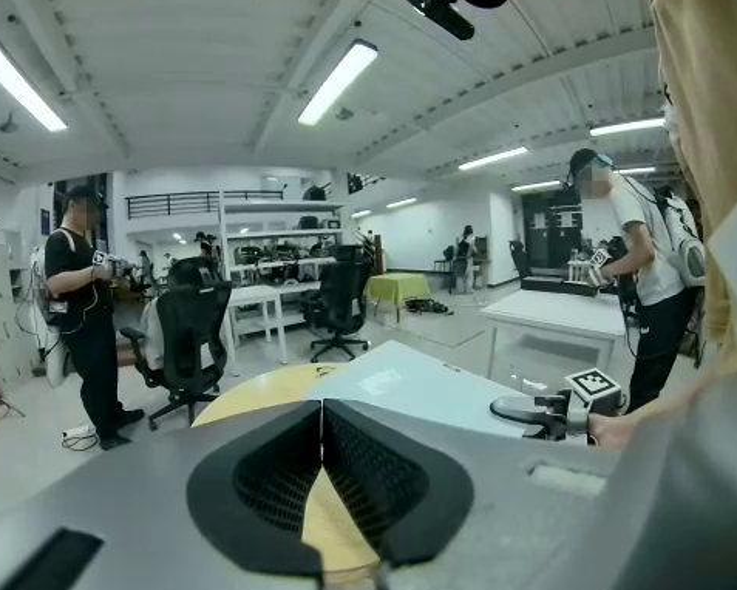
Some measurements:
I need the actual distance from pixel (530,280) to pixel (396,289), not the on-screen one. Answer: Best guess: 2.14 meters.
Looking at this photo, is pixel (240,71) farther from the camera than pixel (513,184)? Return a boolean. Answer: false
Pixel (530,280) — depth? Answer: About 1.44 meters.
Compute the depth of pixel (396,289) in camera coordinates. Answer: I'd estimate 3.47 meters.
What's the distance from my viewpoint to pixel (193,360)? Answer: Close to 1.12 meters.
I want to know how far pixel (283,115) is from the camera. Answer: Its depth is about 2.32 meters.
Find the distance between pixel (258,343) and the camera. Answer: 2.78 meters or so.
